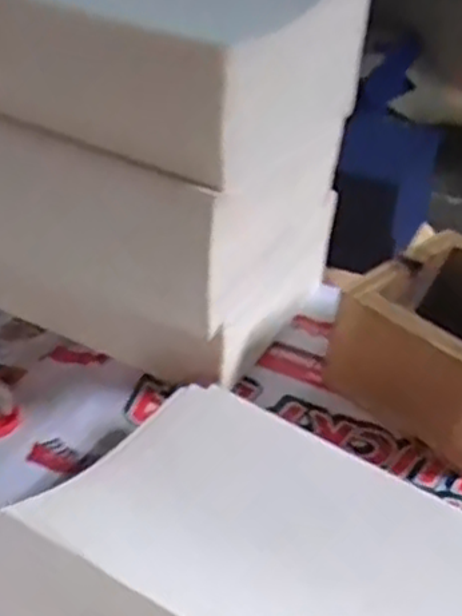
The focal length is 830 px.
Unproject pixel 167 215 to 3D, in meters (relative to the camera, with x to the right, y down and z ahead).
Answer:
(-0.035, -0.051, 0.466)

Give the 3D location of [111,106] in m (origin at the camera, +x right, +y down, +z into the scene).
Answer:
(-0.063, -0.107, 0.447)

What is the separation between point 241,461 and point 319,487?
0.149ft

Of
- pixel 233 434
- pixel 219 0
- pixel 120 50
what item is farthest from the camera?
pixel 219 0

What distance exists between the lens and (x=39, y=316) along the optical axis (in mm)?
594

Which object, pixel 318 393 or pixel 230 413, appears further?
pixel 318 393

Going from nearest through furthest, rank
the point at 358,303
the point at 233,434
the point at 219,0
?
the point at 233,434, the point at 358,303, the point at 219,0

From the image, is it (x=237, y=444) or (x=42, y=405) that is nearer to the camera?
(x=237, y=444)

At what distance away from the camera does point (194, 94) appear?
41.3cm

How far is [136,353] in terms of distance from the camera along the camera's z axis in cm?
56.2

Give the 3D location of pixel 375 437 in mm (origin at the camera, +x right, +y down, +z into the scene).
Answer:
(93, 83, 530)

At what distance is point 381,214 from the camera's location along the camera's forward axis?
1.821 metres

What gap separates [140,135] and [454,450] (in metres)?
0.261

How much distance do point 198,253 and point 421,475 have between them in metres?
0.194

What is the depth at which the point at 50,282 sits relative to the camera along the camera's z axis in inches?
22.52

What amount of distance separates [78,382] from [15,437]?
62 millimetres

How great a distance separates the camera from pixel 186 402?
1.585ft

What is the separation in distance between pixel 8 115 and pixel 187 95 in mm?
139

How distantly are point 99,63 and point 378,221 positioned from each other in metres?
1.439

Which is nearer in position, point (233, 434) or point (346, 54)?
point (233, 434)

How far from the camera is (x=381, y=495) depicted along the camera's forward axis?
44.6 centimetres

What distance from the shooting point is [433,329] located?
48.7cm

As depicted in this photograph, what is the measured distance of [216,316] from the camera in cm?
48.9
